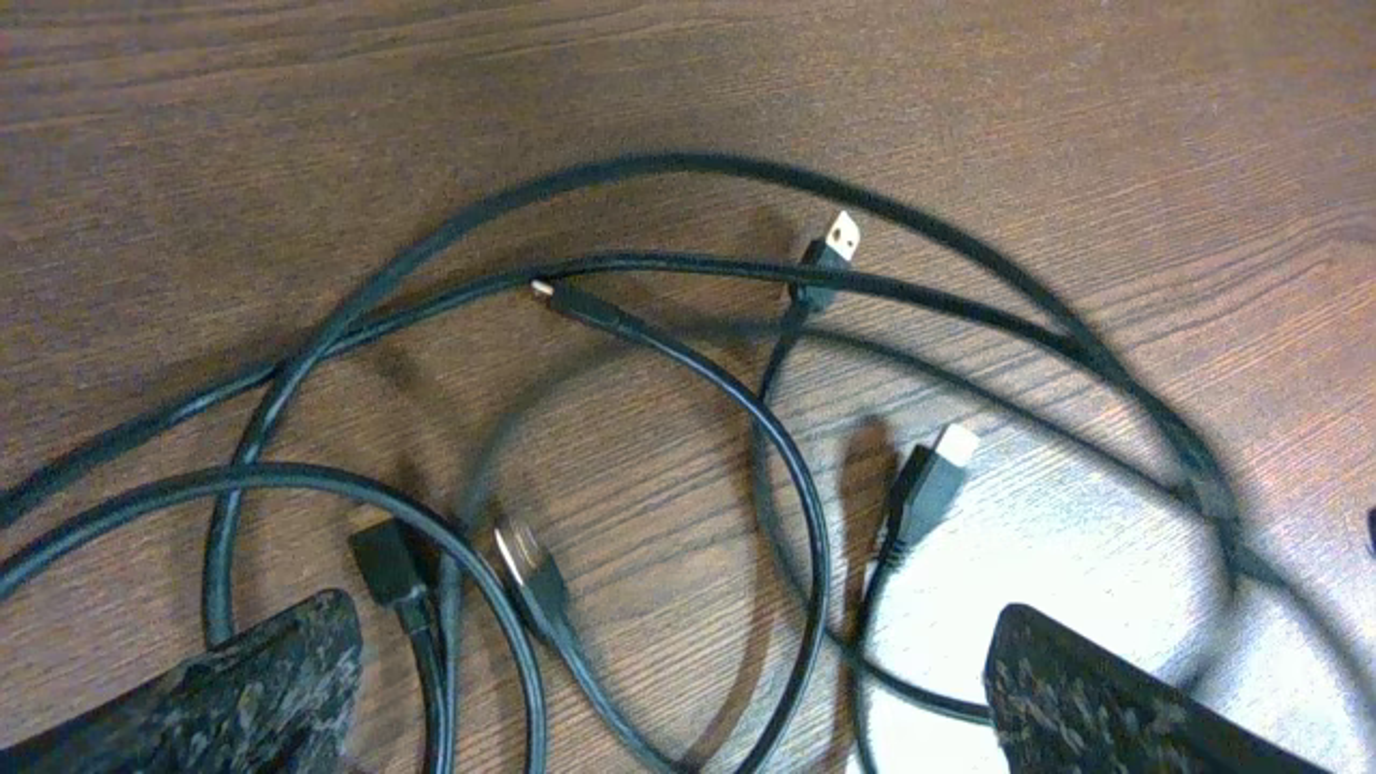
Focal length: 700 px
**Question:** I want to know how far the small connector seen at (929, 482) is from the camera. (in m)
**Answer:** 0.232

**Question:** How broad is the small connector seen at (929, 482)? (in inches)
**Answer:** 0.7

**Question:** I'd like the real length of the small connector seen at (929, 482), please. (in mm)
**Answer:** 55

